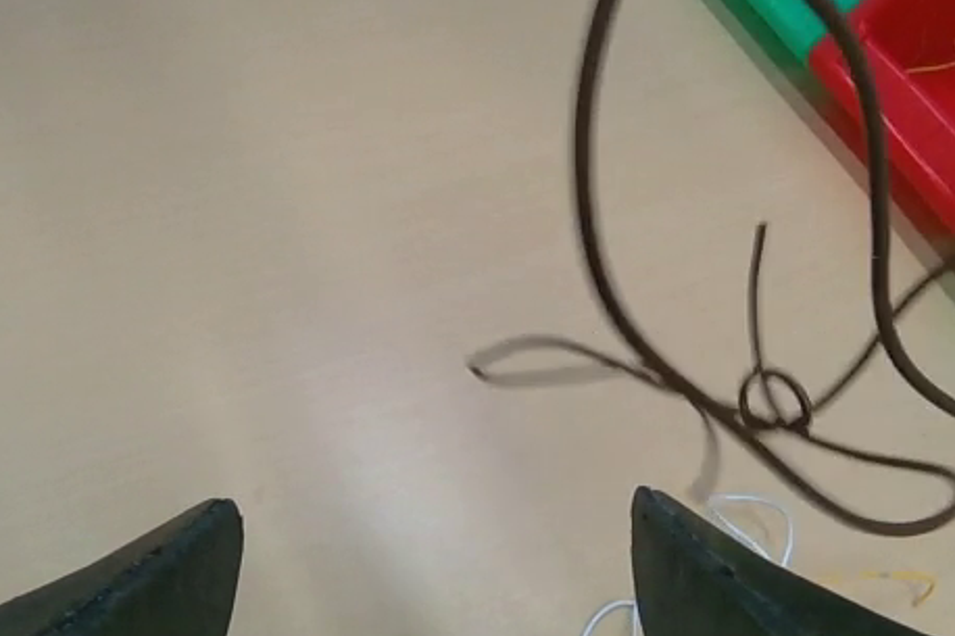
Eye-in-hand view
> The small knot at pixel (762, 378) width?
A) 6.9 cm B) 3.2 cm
B) 3.2 cm
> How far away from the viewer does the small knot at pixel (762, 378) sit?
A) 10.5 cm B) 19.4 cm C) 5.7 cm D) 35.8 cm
D) 35.8 cm
